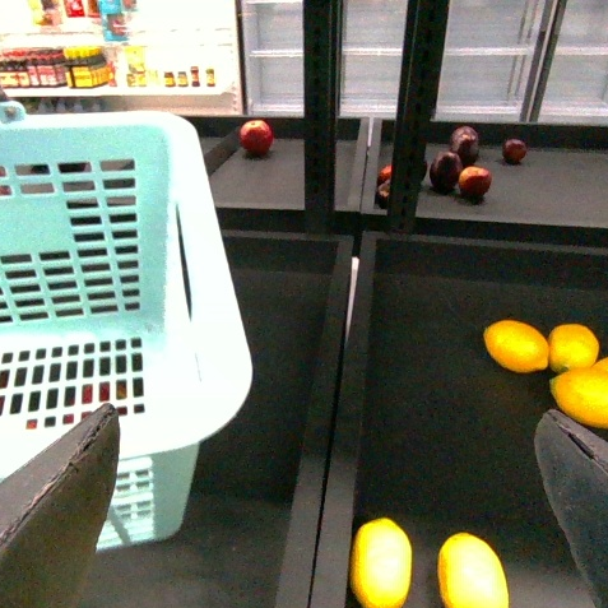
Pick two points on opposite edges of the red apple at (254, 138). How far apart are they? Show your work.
Real size ≈ 9.9 cm
Edges: (238, 138), (273, 138)
Size in pixels = 273 - 238 = 35 px
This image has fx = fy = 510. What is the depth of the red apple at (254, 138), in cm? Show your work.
Depth = focal length · real size / size in pixels = 510 · 9.9 / 35 = 144.3 cm
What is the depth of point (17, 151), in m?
0.364
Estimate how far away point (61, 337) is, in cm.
46.7
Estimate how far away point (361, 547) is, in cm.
45.2
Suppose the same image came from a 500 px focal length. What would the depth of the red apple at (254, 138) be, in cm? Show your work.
Depth = focal length · real size / size in pixels = 500 · 9.9 / 35 = 141.4 cm
